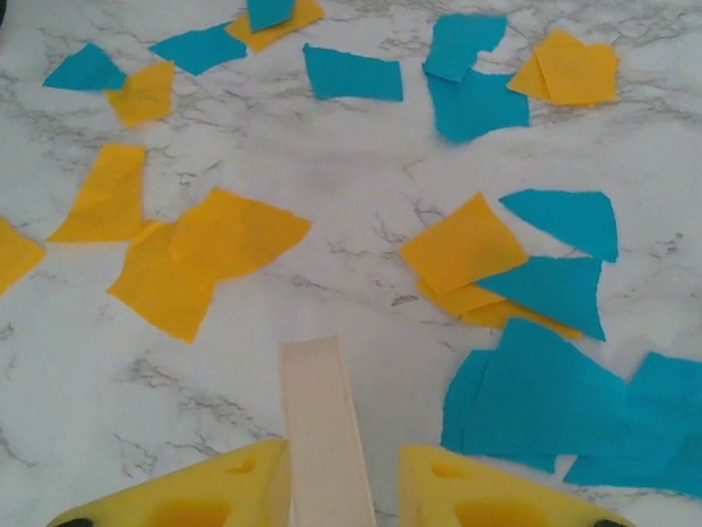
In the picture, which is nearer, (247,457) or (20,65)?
(247,457)

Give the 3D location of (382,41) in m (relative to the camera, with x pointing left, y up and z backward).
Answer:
(-0.022, 0.157, -0.368)

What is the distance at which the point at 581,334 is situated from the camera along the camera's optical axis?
26.6cm

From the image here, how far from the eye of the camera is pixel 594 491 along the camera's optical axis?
0.23 meters

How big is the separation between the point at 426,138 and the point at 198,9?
0.695 feet

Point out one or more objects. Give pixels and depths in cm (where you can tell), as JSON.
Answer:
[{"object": "scraps", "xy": [211, 250], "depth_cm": 30.1}, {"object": "pale flat stick", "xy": [319, 421]}]

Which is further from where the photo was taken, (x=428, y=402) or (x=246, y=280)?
(x=246, y=280)

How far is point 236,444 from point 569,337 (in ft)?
0.58

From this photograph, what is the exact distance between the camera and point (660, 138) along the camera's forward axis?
0.32 metres

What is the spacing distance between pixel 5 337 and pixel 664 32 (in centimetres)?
45.9

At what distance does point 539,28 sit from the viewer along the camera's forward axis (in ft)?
1.20

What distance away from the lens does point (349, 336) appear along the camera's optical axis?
27.4 cm

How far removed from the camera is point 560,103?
0.33 metres

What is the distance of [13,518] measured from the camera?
0.798 feet

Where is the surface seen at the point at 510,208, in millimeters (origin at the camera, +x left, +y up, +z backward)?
(-92, 32, -302)

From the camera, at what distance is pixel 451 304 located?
27.7cm

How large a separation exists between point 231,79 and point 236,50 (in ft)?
0.09

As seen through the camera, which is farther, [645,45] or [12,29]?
[12,29]
